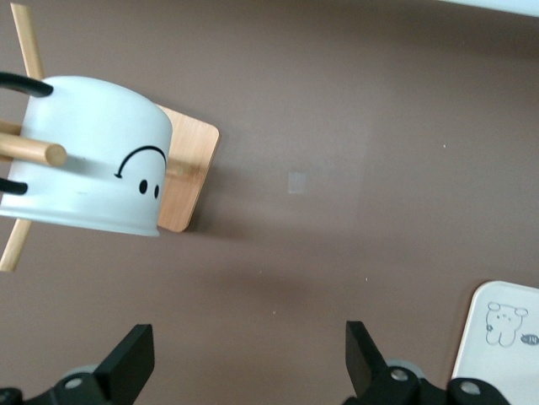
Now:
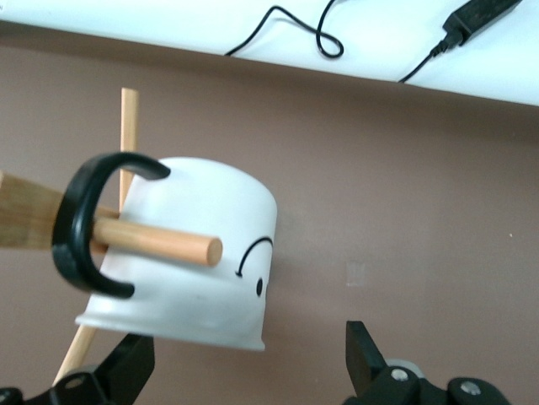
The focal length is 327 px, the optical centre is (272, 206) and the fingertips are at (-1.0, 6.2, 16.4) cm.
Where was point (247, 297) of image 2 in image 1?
[129, 194]
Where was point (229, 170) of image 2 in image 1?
[109, 87]
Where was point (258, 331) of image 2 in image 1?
[151, 221]
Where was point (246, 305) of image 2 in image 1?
[129, 200]
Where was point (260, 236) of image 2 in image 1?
[142, 145]
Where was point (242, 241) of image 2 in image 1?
[120, 149]
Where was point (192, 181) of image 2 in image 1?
[72, 98]
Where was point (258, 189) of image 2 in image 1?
[140, 104]
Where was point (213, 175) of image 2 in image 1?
[91, 92]
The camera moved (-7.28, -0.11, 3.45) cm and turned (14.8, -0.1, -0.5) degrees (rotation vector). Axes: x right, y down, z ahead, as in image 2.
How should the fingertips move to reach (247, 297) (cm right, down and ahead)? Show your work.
In image 1: (129, 194)
Lens distortion: small
Without the rotation = (129, 194) rotated by (-14.8, 0.1, 0.5) degrees = (126, 278)
Disparity in x = 126 − 247 = -121 px
Pixels from centre = 126 − 272 = -146 px
Depth = (focal length × move right − pixels from centre × move ahead) ÷ disparity = (327 × (-7.28) − (-146) × 3.45) ÷ (-121) = (-2380.56 − (-503.7)) ÷ (-121) = -1876.86 ÷ (-121) = 15.5 cm
Right of the camera = (x − centre x) × depth ÷ focal length = (247 − 272) × 15.5 ÷ 327 = -1.2 cm
Down from the camera = (y − centre y) × depth ÷ focal length = (297 − 206) × 15.5 ÷ 327 = 4.3 cm
Offset = (right, down, depth) − fingertips = (-1.2, 4.3, 15.5) − (-1.0, 6.2, 16.4) = (-0.2, -1.9, -0.9) cm
Between the fingers? no
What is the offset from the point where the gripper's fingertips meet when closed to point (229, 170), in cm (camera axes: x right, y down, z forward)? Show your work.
In image 1: (109, 87)
Lens distortion: small
Without the rotation = (109, 87) rotated by (-14.8, 0.1, 0.5) degrees = (120, 175)
Disparity in x = 120 − 229 = -109 px
Pixels from centre = 120 − 272 = -152 px
Depth = (focal length × move right − pixels from centre × move ahead) ÷ disparity = (327 × (-7.28) − (-152) × 3.45) ÷ (-109) = (-2380.56 − (-524.4)) ÷ (-109) = -1856.16 ÷ (-109) = 17.0 cm
Right of the camera = (x − centre x) × depth ÷ focal length = (229 − 272) × 17.0 ÷ 327 = -2.2 cm
Down from the camera = (y − centre y) × depth ÷ focal length = (170 − 206) × 17.0 ÷ 327 = -1.9 cm
Offset = (right, down, depth) − fingertips = (-2.2, -1.9, 17.0) − (-1.0, 6.2, 16.4) = (-1.2, -8.1, 0.6) cm
Between the fingers? no
